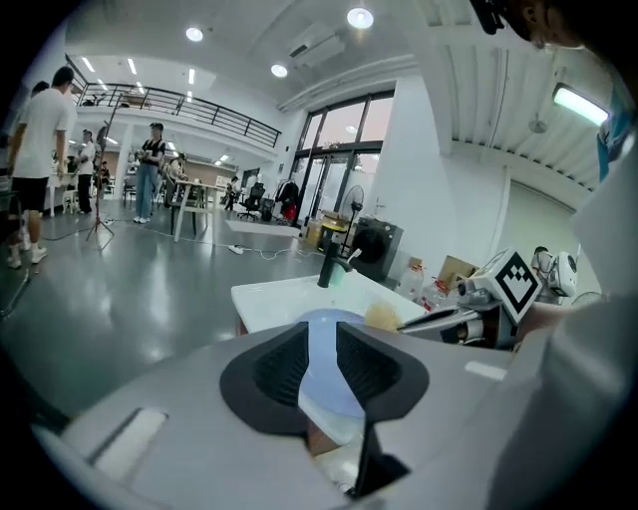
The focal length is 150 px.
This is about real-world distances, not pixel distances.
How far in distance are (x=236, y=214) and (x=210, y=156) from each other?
245.2 cm

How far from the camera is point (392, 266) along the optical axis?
2503 mm

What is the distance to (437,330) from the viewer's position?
5.08 inches

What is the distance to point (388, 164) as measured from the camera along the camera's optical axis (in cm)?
248.2

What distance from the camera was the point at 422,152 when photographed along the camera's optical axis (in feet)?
6.708

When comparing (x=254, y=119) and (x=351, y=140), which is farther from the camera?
(x=254, y=119)

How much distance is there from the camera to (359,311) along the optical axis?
1.538ft

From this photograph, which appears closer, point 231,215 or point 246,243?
point 246,243

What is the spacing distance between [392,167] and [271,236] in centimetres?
262.1

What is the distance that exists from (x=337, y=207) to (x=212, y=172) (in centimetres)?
418.0

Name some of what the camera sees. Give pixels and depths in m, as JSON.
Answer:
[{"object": "plate", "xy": [325, 382], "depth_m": 0.194}]

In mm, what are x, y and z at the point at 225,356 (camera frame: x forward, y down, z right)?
(57, 51, -46)

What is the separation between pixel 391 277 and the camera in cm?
249.6

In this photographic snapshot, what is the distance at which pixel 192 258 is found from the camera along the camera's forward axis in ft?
4.119

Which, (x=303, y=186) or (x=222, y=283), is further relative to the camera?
(x=303, y=186)

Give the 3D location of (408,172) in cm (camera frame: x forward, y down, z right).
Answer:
(225.1, -138.1, 151.5)

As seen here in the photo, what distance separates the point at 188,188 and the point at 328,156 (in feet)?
11.379

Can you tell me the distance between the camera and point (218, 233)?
6.702ft
